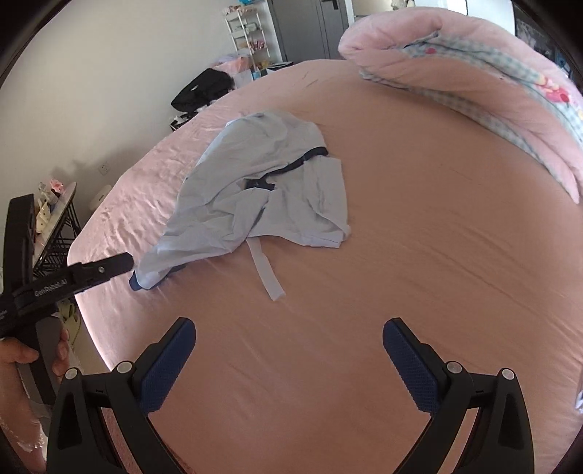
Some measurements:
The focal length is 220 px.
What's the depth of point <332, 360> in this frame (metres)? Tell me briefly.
About 0.169 metres from the camera.
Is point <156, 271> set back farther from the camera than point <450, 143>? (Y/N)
N
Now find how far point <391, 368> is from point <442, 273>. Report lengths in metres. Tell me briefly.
0.107 metres
